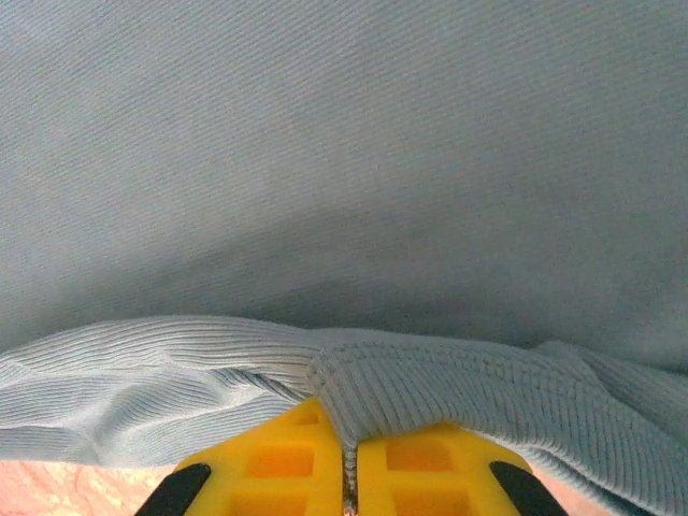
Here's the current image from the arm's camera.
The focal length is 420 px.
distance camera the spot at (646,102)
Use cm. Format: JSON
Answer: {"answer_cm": 9.9}
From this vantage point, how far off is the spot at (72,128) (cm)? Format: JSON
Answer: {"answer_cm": 15.5}
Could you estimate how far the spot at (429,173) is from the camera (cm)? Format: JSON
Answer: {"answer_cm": 12.0}
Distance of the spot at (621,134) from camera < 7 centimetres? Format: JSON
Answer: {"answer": false}
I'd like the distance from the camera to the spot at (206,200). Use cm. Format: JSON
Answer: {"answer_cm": 14.4}
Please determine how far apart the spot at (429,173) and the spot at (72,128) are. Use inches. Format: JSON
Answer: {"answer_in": 5.2}
